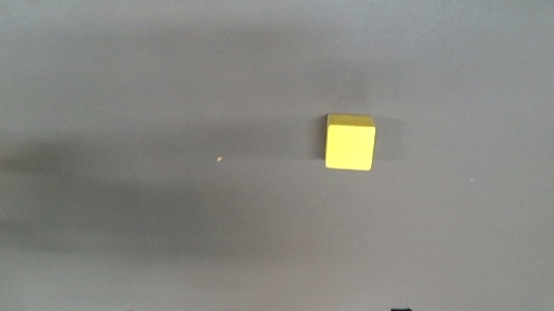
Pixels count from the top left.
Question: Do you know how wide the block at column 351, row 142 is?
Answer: 2.1 in

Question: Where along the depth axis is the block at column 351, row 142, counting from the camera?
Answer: 18.5 in

